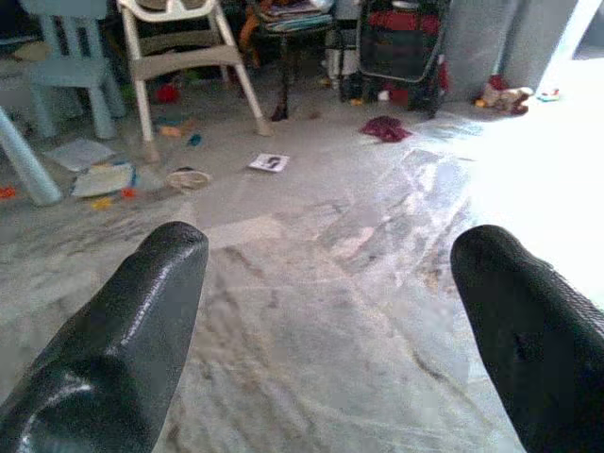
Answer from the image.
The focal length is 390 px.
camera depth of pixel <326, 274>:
115.8 cm
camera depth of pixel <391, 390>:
89.0 cm
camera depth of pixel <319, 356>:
95.5 cm
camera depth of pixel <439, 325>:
102.1 cm
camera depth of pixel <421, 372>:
92.3 cm
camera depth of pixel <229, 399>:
87.9 cm
